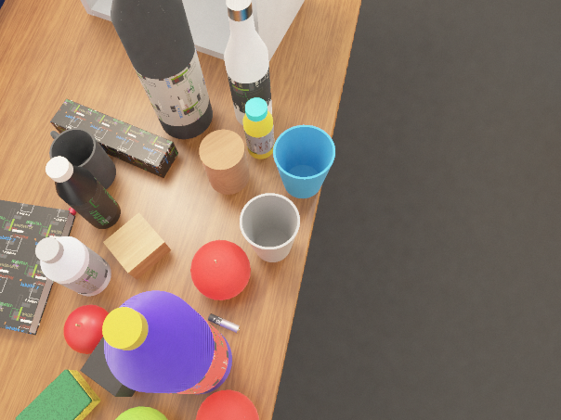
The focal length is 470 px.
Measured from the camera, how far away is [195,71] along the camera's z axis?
2.086 ft

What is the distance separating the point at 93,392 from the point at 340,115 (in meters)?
1.33

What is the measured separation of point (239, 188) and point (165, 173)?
0.12 m

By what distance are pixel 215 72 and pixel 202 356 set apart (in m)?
0.53

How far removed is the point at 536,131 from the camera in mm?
1661

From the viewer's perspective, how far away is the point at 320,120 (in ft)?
2.47

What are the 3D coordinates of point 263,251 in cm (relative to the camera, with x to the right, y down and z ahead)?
(-2.2, 5.3, 59.1)

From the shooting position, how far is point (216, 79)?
0.79 metres

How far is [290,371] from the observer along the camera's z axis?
1385 mm

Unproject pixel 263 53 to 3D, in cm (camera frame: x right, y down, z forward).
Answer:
(-2.4, -20.6, 61.9)

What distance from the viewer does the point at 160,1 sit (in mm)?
517

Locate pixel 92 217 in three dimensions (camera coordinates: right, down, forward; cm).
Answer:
(-26.9, 1.1, 64.5)

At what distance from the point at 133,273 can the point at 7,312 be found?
187 millimetres

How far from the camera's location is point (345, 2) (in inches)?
33.07

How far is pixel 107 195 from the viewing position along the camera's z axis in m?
0.65

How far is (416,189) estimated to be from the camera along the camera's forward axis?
1.59 m
